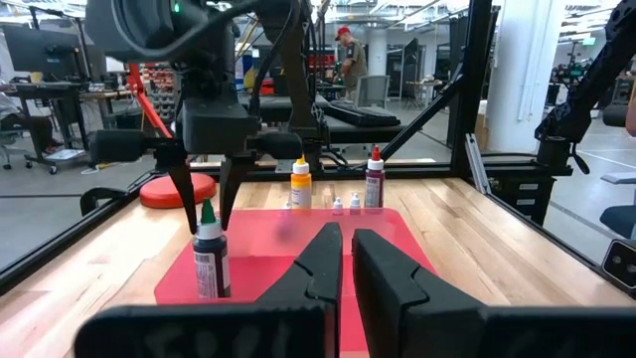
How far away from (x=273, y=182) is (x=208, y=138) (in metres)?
0.54

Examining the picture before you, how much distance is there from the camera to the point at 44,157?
137.24 inches

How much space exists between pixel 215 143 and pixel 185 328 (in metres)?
0.27

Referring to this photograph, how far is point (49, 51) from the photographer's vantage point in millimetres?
3323

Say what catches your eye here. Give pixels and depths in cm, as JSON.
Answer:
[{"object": "upright green-tipped bottle", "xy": [208, 261], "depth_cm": 34.1}]

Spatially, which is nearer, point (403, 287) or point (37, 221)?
point (403, 287)

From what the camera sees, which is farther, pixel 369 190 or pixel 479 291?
pixel 369 190

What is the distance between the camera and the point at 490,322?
38 millimetres

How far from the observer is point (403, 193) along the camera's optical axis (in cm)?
70.8

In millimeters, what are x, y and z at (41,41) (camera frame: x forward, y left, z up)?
(3251, 2852, 1438)

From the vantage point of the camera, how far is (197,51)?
0.27 meters

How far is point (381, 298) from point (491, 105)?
417.4cm

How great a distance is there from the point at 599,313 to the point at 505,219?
2.064ft

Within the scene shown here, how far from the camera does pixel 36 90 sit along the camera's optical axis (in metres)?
3.27

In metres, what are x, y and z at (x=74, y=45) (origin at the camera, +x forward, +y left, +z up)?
(3.517, 2.728, 1.514)

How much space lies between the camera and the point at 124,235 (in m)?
0.56

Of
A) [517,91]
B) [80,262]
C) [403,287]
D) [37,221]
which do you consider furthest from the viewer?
[517,91]

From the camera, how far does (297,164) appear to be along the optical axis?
554mm
